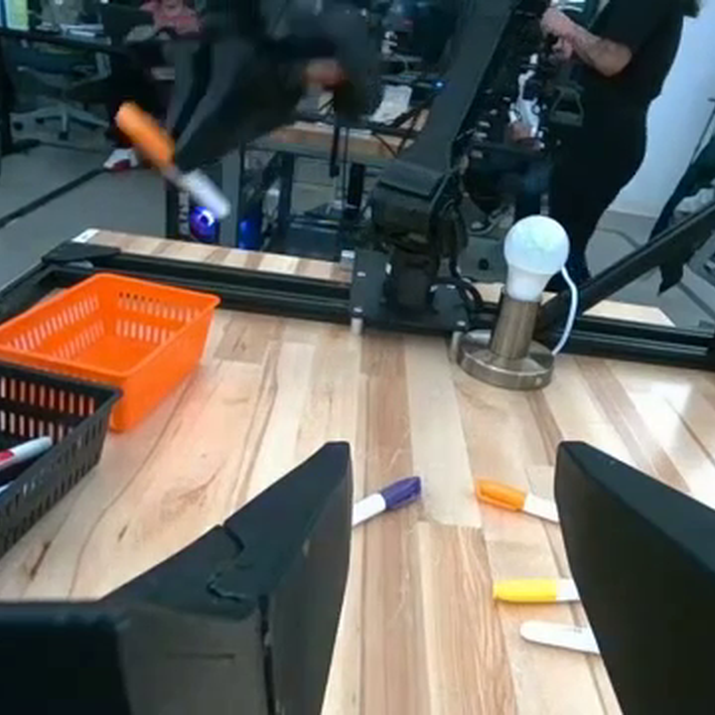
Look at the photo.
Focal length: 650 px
As seen in the frame, should the white-capped marker near (549, 634) be carried up or down to reach the purple-capped marker near (400, 493)?
up
Moving the purple-capped marker near (400, 493) horizontally to reach the white-capped marker near (549, 634): right or left?
right
Is the purple-capped marker near (400, 493) to the right of the yellow marker near (531, 588) or to the left of it, in the image?
left
